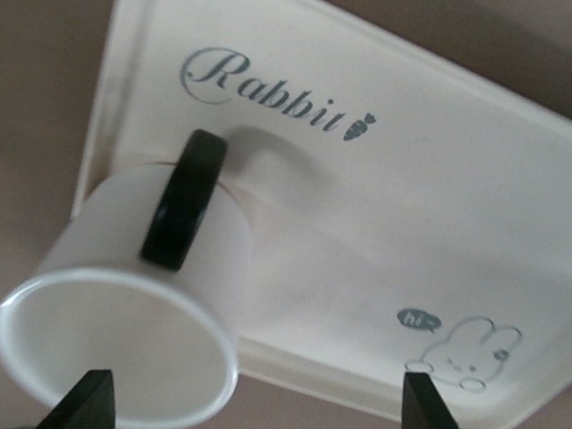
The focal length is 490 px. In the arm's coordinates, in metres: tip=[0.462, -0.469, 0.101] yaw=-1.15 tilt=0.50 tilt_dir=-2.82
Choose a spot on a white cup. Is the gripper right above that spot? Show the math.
White cup: at (64, 318)
Going straight down, the gripper lands at: (278, 219)
Error right in the image: about -0.091 m
Error up in the image: about -0.012 m
Image right, in the arm's axes = (cos(yaw), sin(yaw)) = (cos(-1.15), sin(-1.15)) = (0.408, -0.913)
Image up, in the arm's axes = (-sin(yaw), cos(yaw)) = (0.913, 0.408)
Move = error right * image right + error up * image up = -0.091 * (0.408, -0.913) + (-0.012) * (0.913, 0.408) = (-0.048, 0.078) m
New position = tip + move = (0.462, -0.469) + (-0.048, 0.078) = (0.414, -0.391) m
Length of the move = sqrt((-0.048)^2 + 0.078^2) = 0.092 m
Lined up (within 0.02 m)? 0.092 >= 0.02, so no
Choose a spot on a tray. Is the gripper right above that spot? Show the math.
Tray: at (451, 232)
Going straight down, the gripper lands at: (278, 219)
Error right in the image: about 0.090 m
Error up in the image: about -0.007 m
Image right, in the arm's axes = (cos(yaw), sin(yaw)) = (cos(-1.15), sin(-1.15)) = (0.408, -0.913)
Image up, in the arm's axes = (-sin(yaw), cos(yaw)) = (0.913, 0.408)
Move = error right * image right + error up * image up = 0.090 * (0.408, -0.913) + (-0.007) * (0.913, 0.408) = (0.030, -0.085) m
New position = tip + move = (0.462, -0.469) + (0.030, -0.085) = (0.492, -0.554) m
Length of the move = sqrt(0.030^2 + (-0.085)^2) = 0.090 m
Lined up (within 0.02 m)? 0.090 >= 0.02, so no
